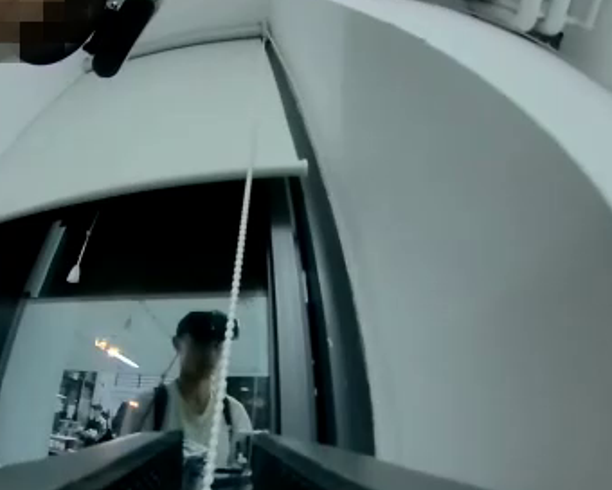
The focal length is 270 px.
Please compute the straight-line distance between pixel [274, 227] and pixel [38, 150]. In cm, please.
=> ~58.5 centimeters
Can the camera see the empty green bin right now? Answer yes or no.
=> no
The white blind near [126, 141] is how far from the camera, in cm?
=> ~43.5 centimeters
